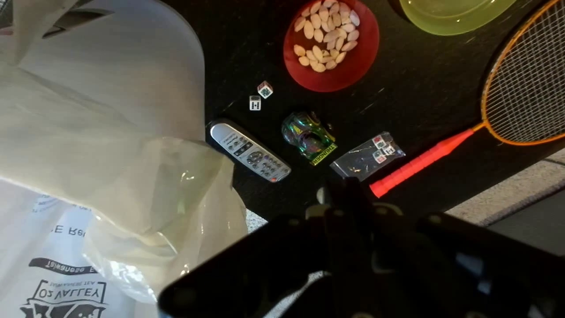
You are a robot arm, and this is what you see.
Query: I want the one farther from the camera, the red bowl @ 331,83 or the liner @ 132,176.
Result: The red bowl is further.
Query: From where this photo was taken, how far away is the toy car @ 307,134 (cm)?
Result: Estimated at 49.3 centimetres.
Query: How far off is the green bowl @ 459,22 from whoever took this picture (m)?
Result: The depth is 0.442 metres.
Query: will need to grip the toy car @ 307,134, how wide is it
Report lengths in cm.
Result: The toy car @ 307,134: about 5.3 centimetres.
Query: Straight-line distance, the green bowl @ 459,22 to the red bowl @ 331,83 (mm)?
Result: That's roughly 191 millimetres.
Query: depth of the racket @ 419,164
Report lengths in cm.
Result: Around 59.4 centimetres.
